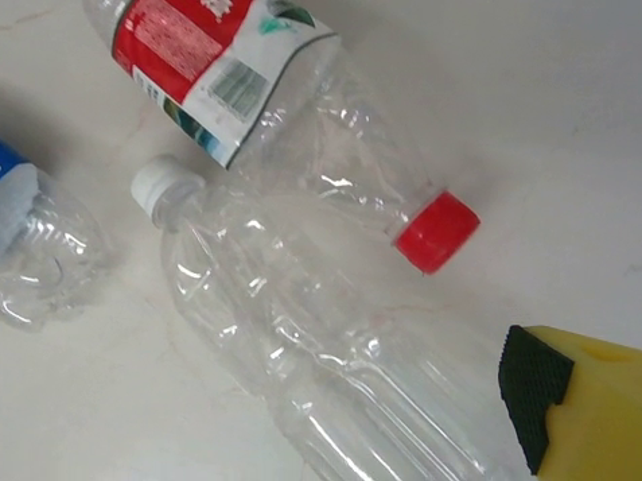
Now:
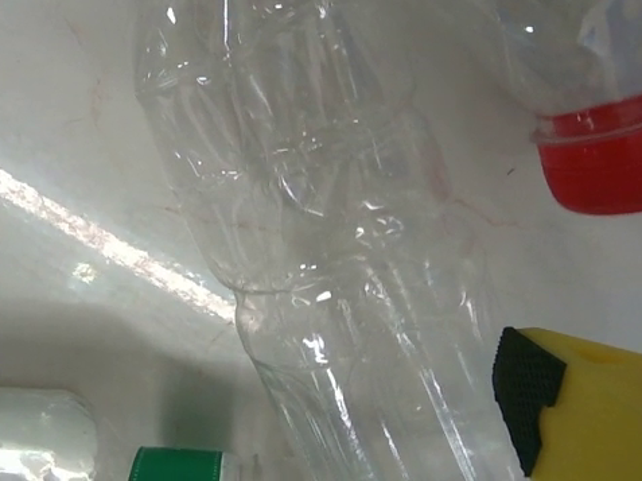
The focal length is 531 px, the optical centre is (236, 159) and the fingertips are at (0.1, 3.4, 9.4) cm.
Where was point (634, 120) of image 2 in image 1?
[423, 205]
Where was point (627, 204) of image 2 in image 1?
[454, 241]
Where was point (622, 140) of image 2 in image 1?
[425, 212]
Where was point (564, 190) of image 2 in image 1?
[419, 259]
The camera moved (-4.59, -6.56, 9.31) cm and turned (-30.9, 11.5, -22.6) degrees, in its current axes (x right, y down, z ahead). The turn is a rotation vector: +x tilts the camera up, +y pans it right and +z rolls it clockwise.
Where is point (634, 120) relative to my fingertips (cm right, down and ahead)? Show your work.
In image 1: (423, 205)
Lens distortion: small
Without the rotation = (423, 205) rotated by (30.9, -11.5, 22.6) degrees = (344, -34)
Parallax in x = 344 − 634 = -290 px
Pixels from centre = 344 − 236 = 108 px
Depth = (focal length × move right − pixels from centre × move ahead) ÷ parallax = (531 × (-4.59) − 108 × 9.31) ÷ (-290) = (-2437.29 − 1005.48) ÷ (-290) = -3442.77 ÷ (-290) = 11.9 cm
Right of the camera = (x − centre x) × depth ÷ focal length = (634 − 236) × 11.9 ÷ 531 = 8.9 cm
Down from the camera = (y − centre y) × depth ÷ focal length = (120 − 159) × 11.9 ÷ 531 = -0.9 cm
Offset = (right, down, depth) − fingertips = (8.9, -0.9, 11.9) − (0.1, 3.4, 9.4) = (8.8, -4.3, 2.5) cm
Between the fingers? no
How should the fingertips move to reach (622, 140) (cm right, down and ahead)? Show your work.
In image 1: (425, 212)
Lens distortion: small
Without the rotation = (425, 212) rotated by (30.9, -11.5, 22.6) degrees = (342, -26)
Parallax in x = 342 − 622 = -280 px
Pixels from centre = 342 − 236 = 106 px
Depth = (focal length × move right − pixels from centre × move ahead) ÷ parallax = (531 × (-4.59) − 106 × 9.31) ÷ (-280) = (-2437.29 − 986.86) ÷ (-280) = -3424.15 ÷ (-280) = 12.2 cm
Right of the camera = (x − centre x) × depth ÷ focal length = (622 − 236) × 12.2 ÷ 531 = 8.9 cm
Down from the camera = (y − centre y) × depth ÷ focal length = (140 − 159) × 12.2 ÷ 531 = -0.4 cm
Offset = (right, down, depth) − fingertips = (8.9, -0.4, 12.2) − (0.1, 3.4, 9.4) = (8.8, -3.8, 2.8) cm
Between the fingers? no
